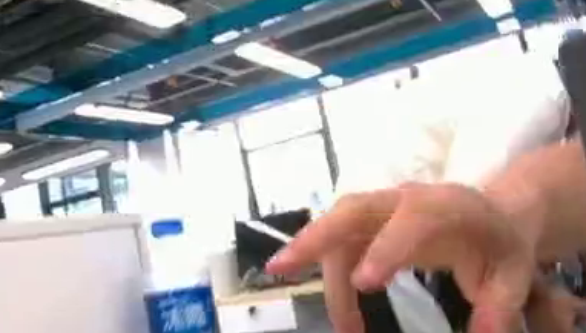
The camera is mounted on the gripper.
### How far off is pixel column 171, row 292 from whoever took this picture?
The distance between the lens and pixel column 171, row 292 is 55.8 cm.

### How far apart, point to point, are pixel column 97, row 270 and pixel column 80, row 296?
A straight line from pixel column 97, row 270 to pixel column 80, row 296 would be 2.6 cm long.

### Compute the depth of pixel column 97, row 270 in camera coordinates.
The range from the camera to pixel column 97, row 270 is 54.2 cm.

